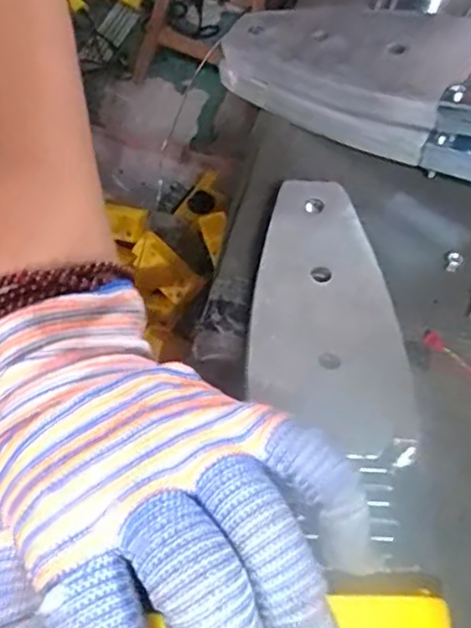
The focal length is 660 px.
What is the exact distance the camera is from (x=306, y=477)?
19.0cm

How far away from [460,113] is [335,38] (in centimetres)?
7.4

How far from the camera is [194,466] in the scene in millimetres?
177

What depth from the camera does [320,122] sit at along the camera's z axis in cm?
33.2

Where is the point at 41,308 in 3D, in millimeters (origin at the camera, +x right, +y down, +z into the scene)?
(-67, -2, 224)

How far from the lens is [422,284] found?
0.305m

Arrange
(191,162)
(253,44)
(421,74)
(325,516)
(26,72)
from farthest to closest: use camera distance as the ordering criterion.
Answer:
(191,162)
(253,44)
(421,74)
(26,72)
(325,516)

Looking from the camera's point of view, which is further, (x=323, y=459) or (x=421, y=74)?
(x=421, y=74)

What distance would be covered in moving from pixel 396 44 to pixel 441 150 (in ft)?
0.172

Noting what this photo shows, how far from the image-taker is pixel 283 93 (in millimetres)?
333

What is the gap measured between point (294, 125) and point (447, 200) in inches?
3.36

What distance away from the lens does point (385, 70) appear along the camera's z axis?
29.6cm

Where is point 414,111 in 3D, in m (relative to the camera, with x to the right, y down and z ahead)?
(0.078, -0.088, 0.291)

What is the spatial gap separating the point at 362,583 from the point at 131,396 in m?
0.085

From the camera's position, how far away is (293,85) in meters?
0.323

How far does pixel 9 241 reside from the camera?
233 mm

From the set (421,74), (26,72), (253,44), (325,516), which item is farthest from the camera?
(253,44)

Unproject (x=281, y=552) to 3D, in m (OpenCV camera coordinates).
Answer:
(0.011, 0.060, 0.167)

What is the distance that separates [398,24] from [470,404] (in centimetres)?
17.7

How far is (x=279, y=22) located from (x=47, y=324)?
208 millimetres

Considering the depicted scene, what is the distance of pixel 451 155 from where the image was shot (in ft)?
1.012

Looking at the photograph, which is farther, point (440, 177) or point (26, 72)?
point (440, 177)

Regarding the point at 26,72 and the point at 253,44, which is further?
the point at 253,44
